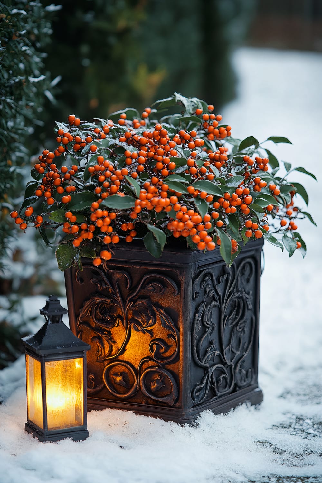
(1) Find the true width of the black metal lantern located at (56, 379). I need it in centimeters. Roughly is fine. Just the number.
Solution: 8
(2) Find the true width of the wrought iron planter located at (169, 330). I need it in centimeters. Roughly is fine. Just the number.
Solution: 26
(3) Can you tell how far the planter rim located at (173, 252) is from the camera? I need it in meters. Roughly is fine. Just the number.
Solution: 1.17
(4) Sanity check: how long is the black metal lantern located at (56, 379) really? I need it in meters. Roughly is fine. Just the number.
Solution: 0.21
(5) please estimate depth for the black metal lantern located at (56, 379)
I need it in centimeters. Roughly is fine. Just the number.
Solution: 116
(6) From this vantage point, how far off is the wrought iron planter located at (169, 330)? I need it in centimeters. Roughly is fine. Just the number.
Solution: 121
